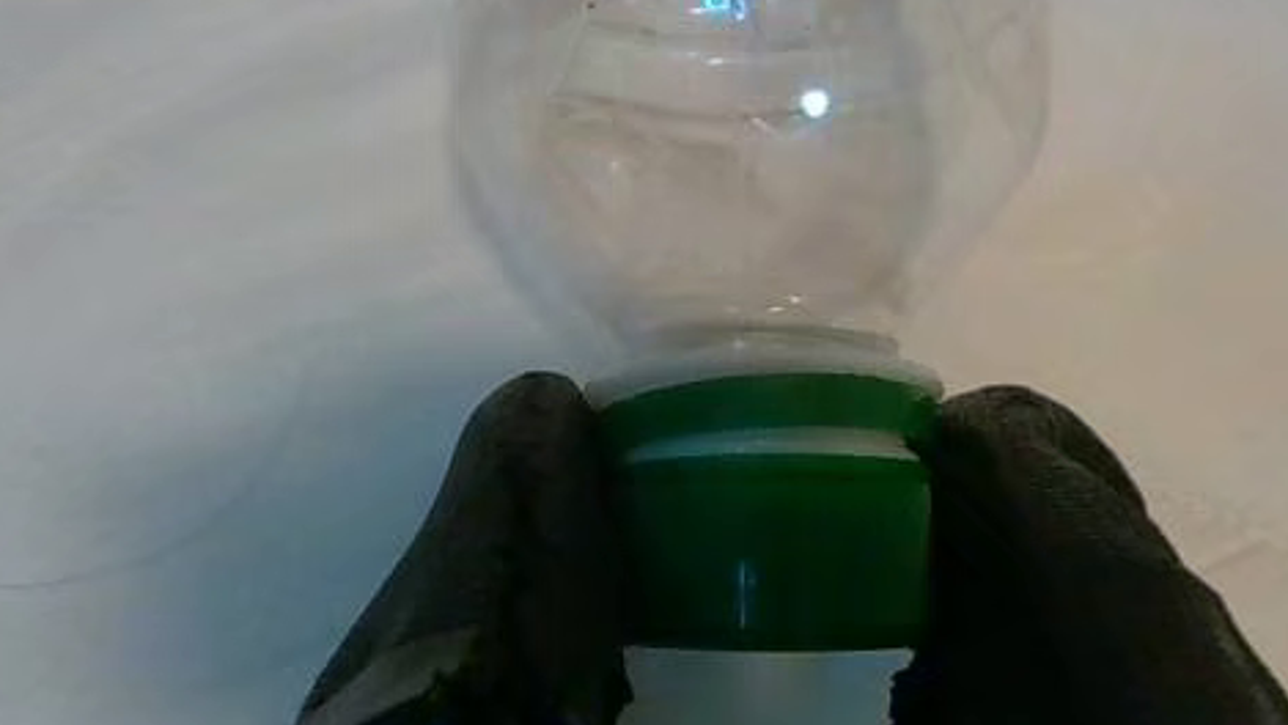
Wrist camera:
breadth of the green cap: 0.023 metres
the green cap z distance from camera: 0.080 metres
